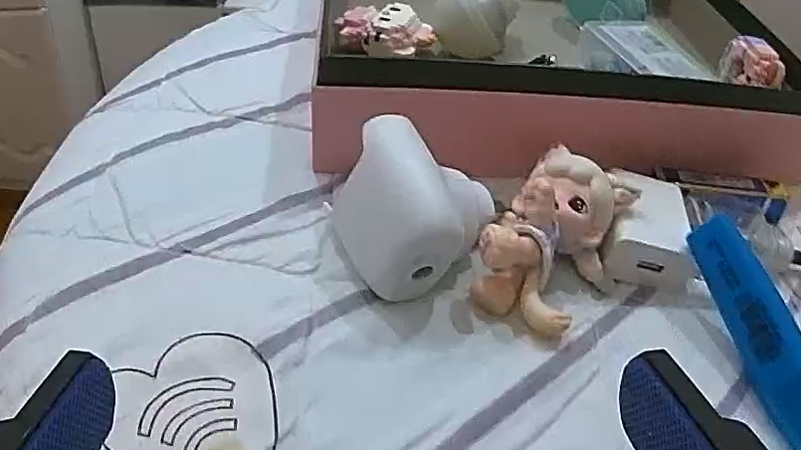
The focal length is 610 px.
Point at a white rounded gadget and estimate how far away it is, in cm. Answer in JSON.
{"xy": [406, 217], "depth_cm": 21.0}
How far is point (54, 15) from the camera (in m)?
1.038
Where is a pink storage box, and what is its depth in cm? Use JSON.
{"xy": [484, 118], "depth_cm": 26.8}
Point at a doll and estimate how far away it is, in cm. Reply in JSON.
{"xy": [561, 212], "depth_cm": 23.0}
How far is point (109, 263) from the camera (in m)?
0.233
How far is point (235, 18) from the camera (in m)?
0.409
